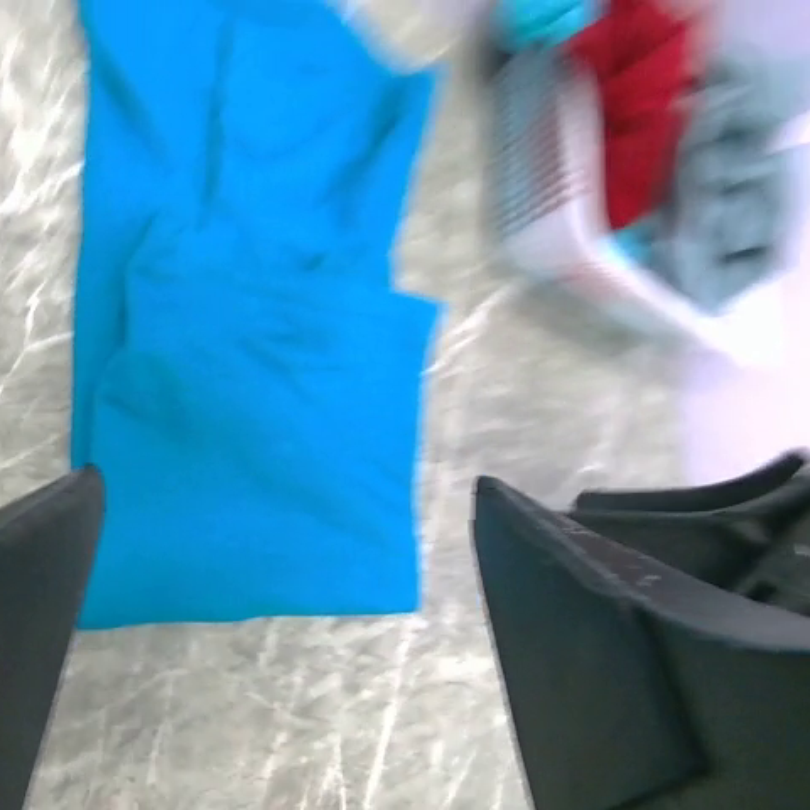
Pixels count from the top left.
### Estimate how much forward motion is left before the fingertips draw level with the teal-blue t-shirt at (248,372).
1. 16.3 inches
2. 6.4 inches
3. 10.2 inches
2. 6.4 inches

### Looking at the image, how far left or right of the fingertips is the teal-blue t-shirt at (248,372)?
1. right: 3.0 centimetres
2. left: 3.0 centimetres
2. left: 3.0 centimetres

